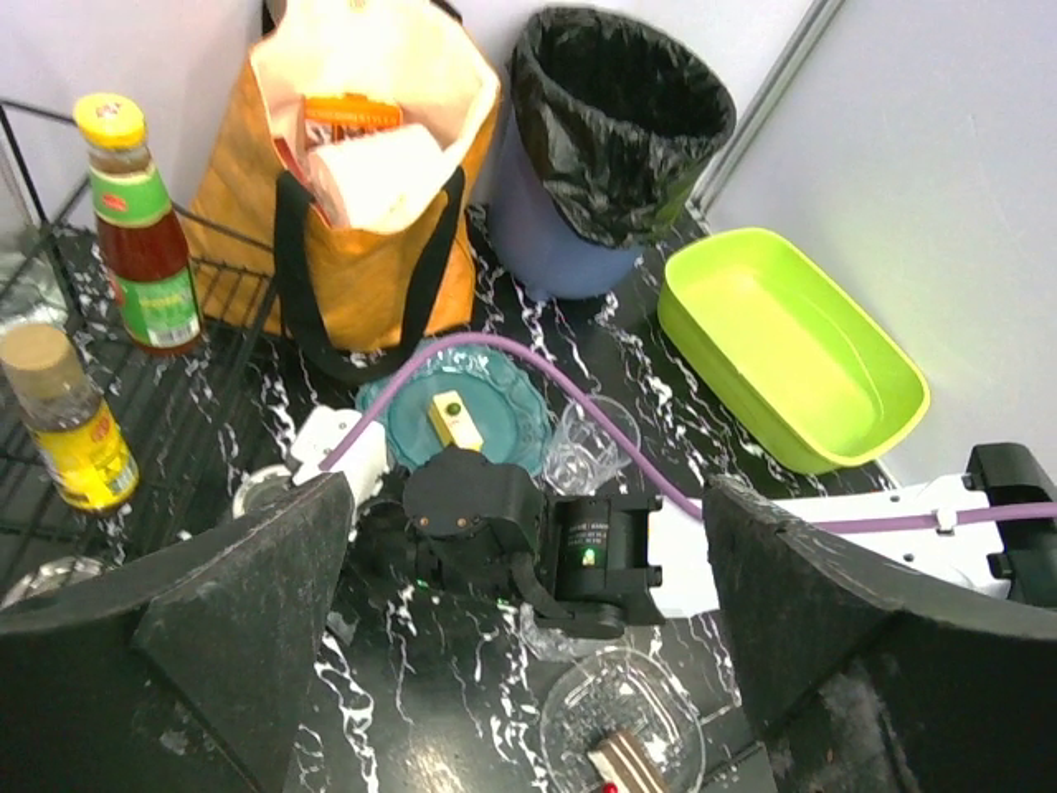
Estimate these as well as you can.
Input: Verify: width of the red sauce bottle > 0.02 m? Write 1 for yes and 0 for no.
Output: 1
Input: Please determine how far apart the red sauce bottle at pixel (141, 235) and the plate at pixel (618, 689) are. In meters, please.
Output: 0.531 m.
